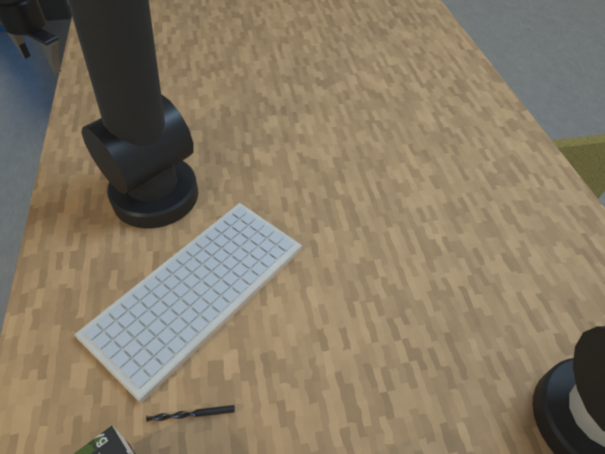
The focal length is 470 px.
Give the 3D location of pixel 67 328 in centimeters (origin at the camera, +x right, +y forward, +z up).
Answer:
(-31.0, 61.8, -13.3)

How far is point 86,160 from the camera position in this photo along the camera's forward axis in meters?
0.816

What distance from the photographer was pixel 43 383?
57.2 centimetres

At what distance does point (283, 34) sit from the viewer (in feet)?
3.621

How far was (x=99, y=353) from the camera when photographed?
0.583 meters

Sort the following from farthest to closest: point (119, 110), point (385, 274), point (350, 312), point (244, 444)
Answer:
point (385, 274) → point (350, 312) → point (119, 110) → point (244, 444)

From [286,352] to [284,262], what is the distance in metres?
0.134

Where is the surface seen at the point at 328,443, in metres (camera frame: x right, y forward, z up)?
(0.030, 0.539, -0.248)

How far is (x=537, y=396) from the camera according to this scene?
56.3 centimetres

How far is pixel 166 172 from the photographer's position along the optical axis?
69.8 cm

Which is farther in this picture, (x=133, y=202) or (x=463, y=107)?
(x=463, y=107)

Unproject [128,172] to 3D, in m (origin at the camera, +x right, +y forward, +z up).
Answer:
(-0.232, 0.628, 0.072)

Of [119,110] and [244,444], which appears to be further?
[119,110]

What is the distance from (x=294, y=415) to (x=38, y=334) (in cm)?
34.9

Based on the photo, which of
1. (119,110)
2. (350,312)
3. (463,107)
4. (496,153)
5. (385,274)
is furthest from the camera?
(463,107)

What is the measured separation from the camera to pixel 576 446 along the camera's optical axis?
0.512m

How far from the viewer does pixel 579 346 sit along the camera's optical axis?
0.490 meters

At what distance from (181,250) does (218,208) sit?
0.342ft

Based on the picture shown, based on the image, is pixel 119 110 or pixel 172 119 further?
pixel 172 119

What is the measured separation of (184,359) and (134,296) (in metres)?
0.117

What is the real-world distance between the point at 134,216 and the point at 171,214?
0.052 meters

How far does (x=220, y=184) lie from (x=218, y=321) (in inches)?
10.45

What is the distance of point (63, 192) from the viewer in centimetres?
76.8
